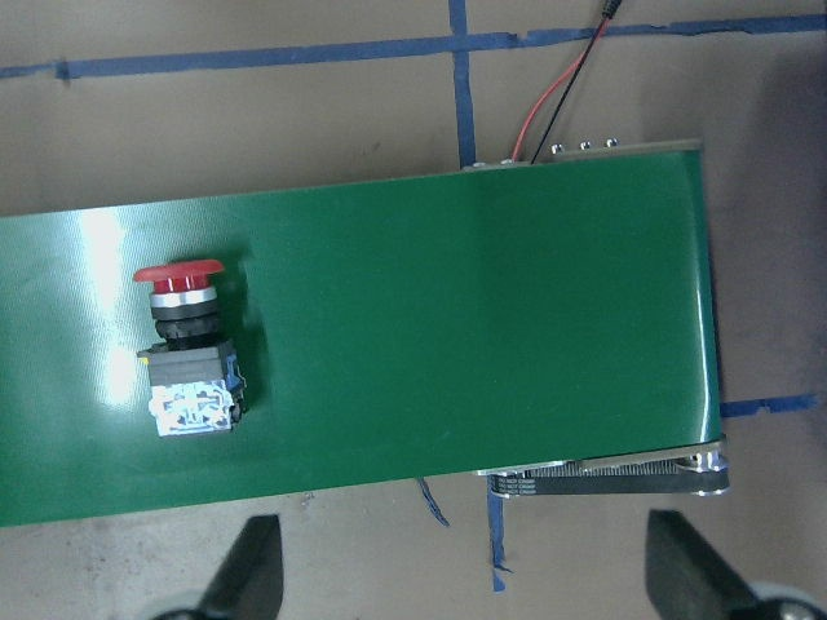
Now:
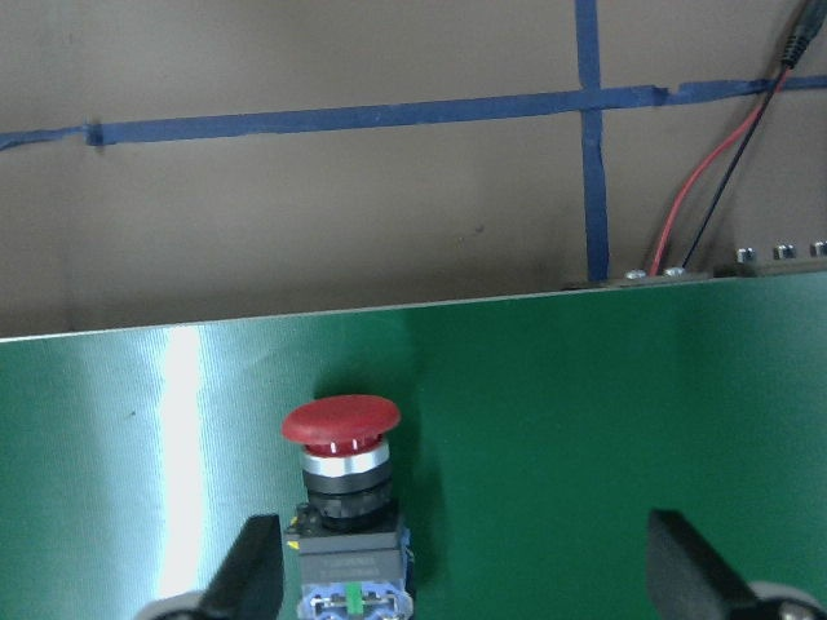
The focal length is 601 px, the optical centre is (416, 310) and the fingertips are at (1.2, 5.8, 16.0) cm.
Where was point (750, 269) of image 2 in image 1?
[557, 159]
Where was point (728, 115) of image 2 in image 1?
[564, 55]
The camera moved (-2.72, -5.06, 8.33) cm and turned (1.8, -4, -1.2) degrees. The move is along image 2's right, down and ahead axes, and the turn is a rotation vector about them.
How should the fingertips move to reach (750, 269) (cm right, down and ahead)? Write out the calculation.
Match in image 1: (557, 159)
Lens distortion: small
Corrected for the turn = (557, 159) rotated by (-1.8, 4, 1.2) degrees = (604, 180)
Parallax in x = 604 - 750 = -146 px
Pixels from centre = 604 - 416 = 188 px
Depth = (focal length * move right - pixels from centre * move ahead) / parallax = (601 * (-2.72) - 188 * 8.33) / (-146) = (-1634.72 - 1566.04) / (-146) = -3200.76 / (-146) = 21.9 cm
Right of the camera = (x - centre x) * depth / focal length = (750 - 416) * 21.9 / 601 = 12.2 cm
Down from the camera = (y - centre y) * depth / focal length = (269 - 310) * 21.9 / 601 = -1.5 cm
From the fingertips = (right, down, depth) - fingertips = (12.2, -1.5, 21.9) - (1.2, 5.8, 16.0) = (11.0, -7.3, 5.9) cm
Between the fingers? no
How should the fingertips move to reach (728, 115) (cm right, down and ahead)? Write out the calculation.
Match in image 1: (564, 55)
Lens distortion: small
Corrected for the turn = (564, 55) rotated by (-1.8, 4, 1.2) degrees = (612, 76)
Parallax in x = 612 - 728 = -116 px
Pixels from centre = 612 - 416 = 196 px
Depth = (focal length * move right - pixels from centre * move ahead) / parallax = (601 * (-2.72) - 196 * 8.33) / (-116) = (-1634.72 - 1632.68) / (-116) = -3267.4 / (-116) = 28.2 cm
Right of the camera = (x - centre x) * depth / focal length = (728 - 416) * 28.2 / 601 = 14.6 cm
Down from the camera = (y - centre y) * depth / focal length = (115 - 310) * 28.2 / 601 = -9.1 cm
From the fingertips = (right, down, depth) - fingertips = (14.6, -9.1, 28.2) - (1.2, 5.8, 16.0) = (13.4, -14.9, 12.2) cm
Between the fingers? no
